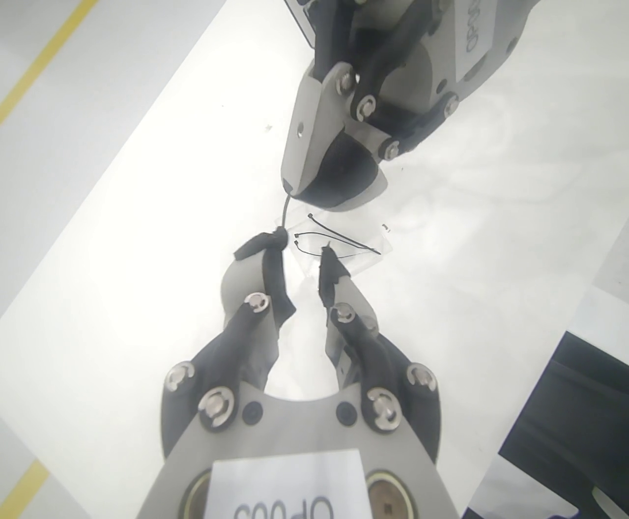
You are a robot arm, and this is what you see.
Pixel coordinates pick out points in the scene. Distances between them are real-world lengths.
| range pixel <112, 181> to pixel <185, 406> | 39 centimeters |
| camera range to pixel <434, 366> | 24 centimeters |
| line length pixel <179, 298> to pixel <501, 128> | 45 centimeters |
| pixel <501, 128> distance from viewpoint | 26 centimeters |
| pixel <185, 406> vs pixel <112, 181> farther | Pixel <112, 181> |
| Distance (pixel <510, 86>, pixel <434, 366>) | 35 centimeters |
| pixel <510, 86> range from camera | 27 centimeters |
